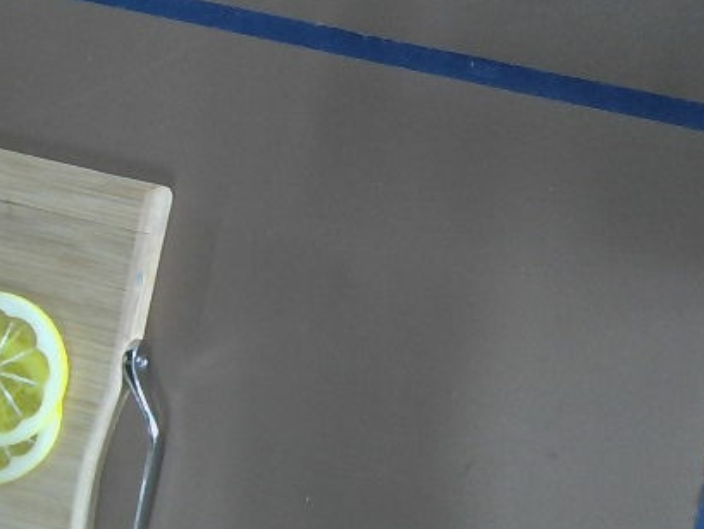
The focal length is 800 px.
i need the depth for point (288, 398)
A rough figure will do.
Answer:
33 cm
i need the depth for point (427, 367)
A rough figure will do.
Answer:
31 cm
i need the depth for point (551, 2)
A rough figure will do.
Answer:
29 cm
i need the depth for point (109, 107)
A rough figure will do.
Answer:
33 cm
i need the depth for point (444, 47)
A rough figure will do.
Answer:
30 cm
i need the depth for point (59, 352)
A rough figure will do.
Answer:
32 cm
how far apart point (444, 47) and point (691, 273)
A rough figure will do.
Answer:
13 cm
